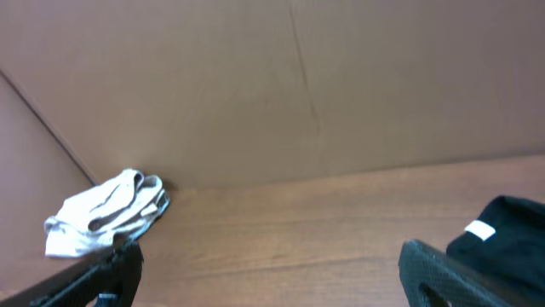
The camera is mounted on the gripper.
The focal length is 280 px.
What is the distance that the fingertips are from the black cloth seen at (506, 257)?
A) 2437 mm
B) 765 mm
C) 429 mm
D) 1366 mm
C)

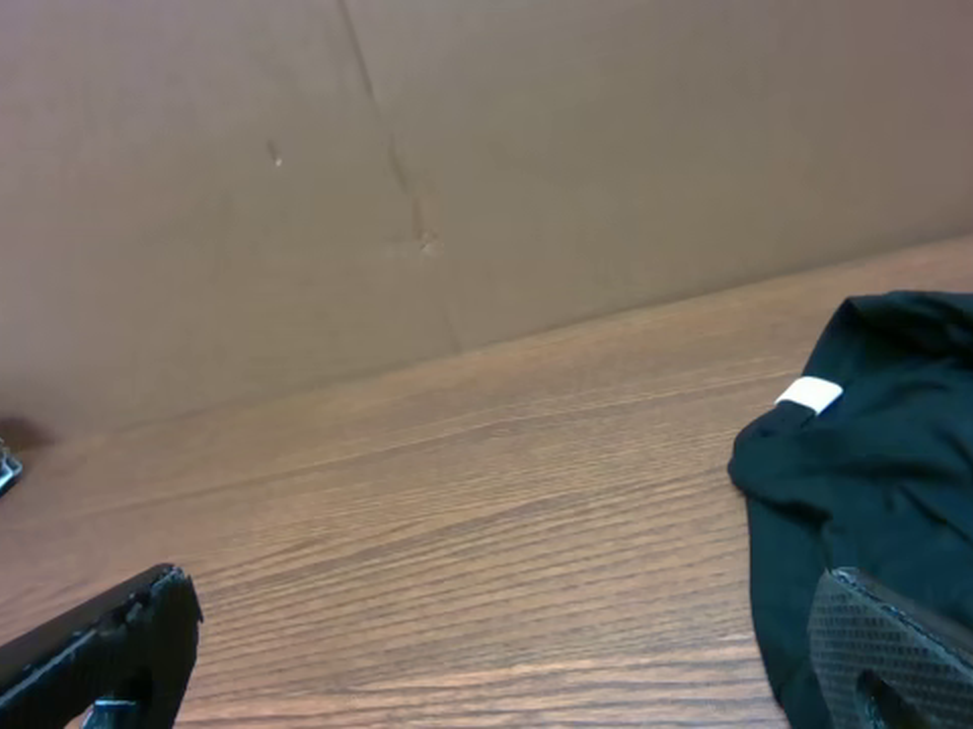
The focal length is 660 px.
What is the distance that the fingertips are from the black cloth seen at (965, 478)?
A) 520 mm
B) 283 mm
B)

